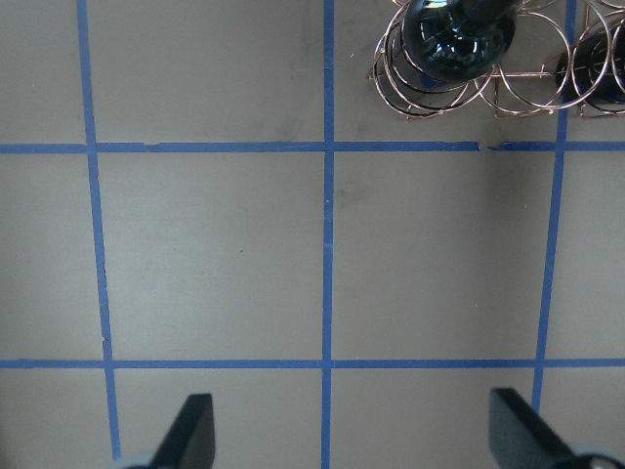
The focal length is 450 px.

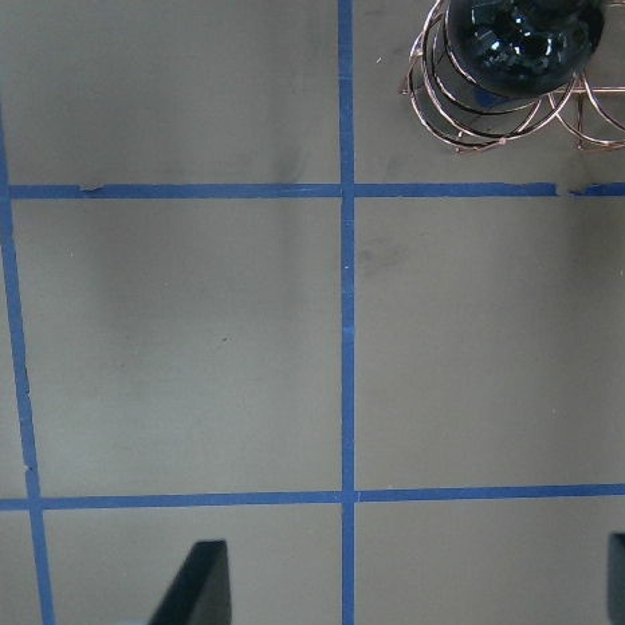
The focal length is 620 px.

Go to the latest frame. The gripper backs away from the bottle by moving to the left.
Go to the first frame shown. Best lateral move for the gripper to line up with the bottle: right.
